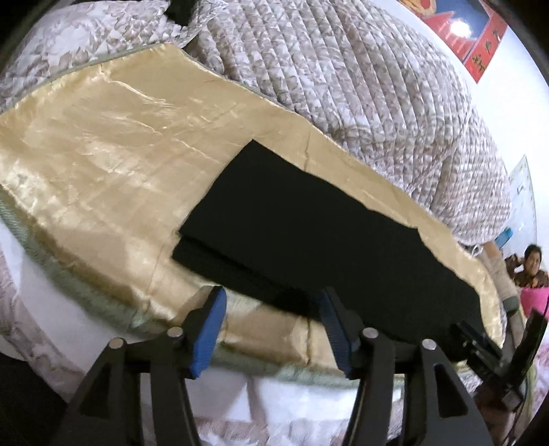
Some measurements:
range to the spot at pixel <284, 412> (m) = 0.093
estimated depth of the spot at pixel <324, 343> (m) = 0.123
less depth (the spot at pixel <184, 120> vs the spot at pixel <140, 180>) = spot at pixel <140, 180>
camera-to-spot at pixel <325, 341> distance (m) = 0.125
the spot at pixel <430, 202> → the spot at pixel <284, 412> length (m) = 0.754
